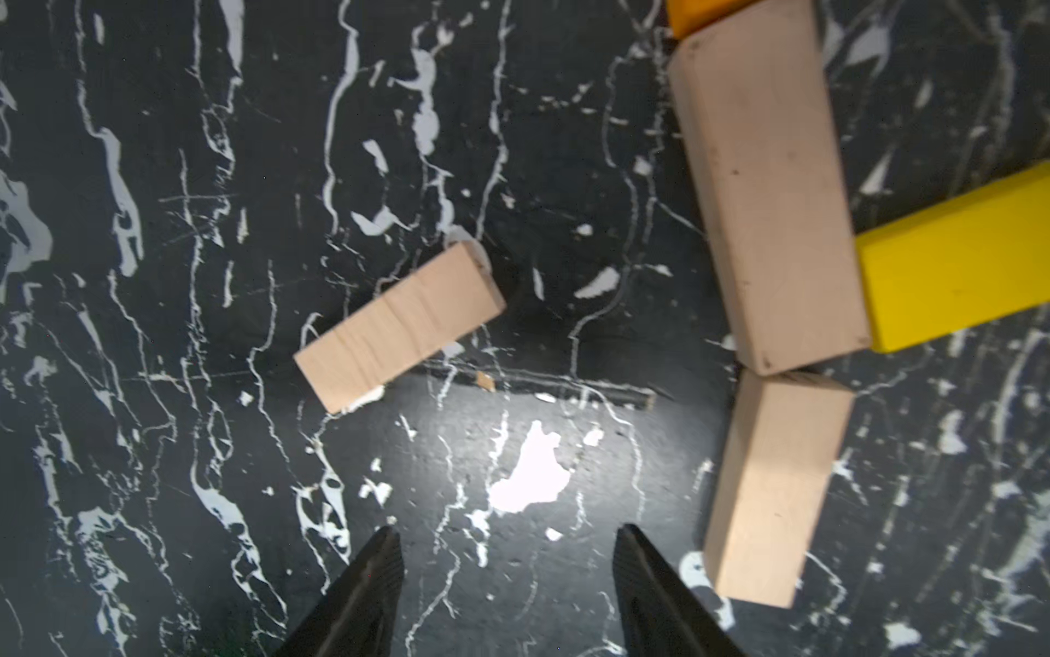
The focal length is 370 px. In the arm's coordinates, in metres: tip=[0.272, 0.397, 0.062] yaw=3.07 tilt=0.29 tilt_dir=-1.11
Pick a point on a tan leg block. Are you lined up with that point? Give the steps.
Tan leg block: pixel (779, 489)
Where the gripper would land: (531, 446)
Offset right in the picture ~ 0.081 m
Offset up in the picture ~ -0.001 m
Picture right, in the arm's axes = (cos(yaw), sin(yaw)) = (cos(3.07), sin(3.07)) = (-0.997, 0.072)
Picture up, in the arm's axes = (-sin(yaw), cos(yaw)) = (-0.072, -0.997)
Move = offset right * picture right + offset up * picture up = 0.081 * (-0.997, 0.072) + (-0.001) * (-0.072, -0.997) = (-0.081, 0.007) m
Goal = tip + move = (0.272, 0.397) + (-0.081, 0.007) = (0.191, 0.404) m
Distance to move = sqrt((-0.081)**2 + 0.007**2) = 0.081 m
Lined up (within 0.02 m)? 0.081 >= 0.02, so no
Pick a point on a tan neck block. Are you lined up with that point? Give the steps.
Tan neck block: pixel (767, 187)
Where the gripper would land: (531, 446)
Offset right in the picture ~ 0.063 m
Offset up in the picture ~ 0.084 m
Picture right, in the arm's axes = (cos(yaw), sin(yaw)) = (cos(3.07), sin(3.07)) = (-0.997, 0.072)
Picture up, in the arm's axes = (-sin(yaw), cos(yaw)) = (-0.072, -0.997)
Move = offset right * picture right + offset up * picture up = 0.063 * (-0.997, 0.072) + 0.084 * (-0.072, -0.997) = (-0.069, -0.079) m
Goal = tip + move = (0.272, 0.397) + (-0.069, -0.079) = (0.203, 0.318) m
Distance to move = sqrt((-0.069)**2 + (-0.079)**2) = 0.105 m
Lined up (within 0.02 m)? 0.105 >= 0.02, so no
